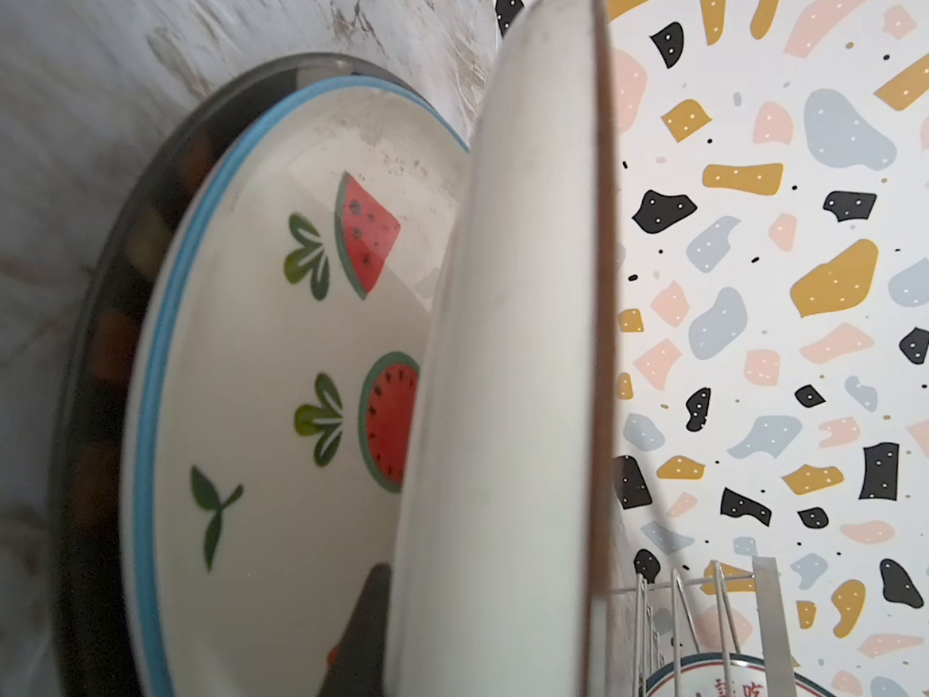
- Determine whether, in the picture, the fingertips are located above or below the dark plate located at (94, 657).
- above
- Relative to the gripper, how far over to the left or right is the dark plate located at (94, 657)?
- 5.0 centimetres left
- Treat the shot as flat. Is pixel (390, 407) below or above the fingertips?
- above
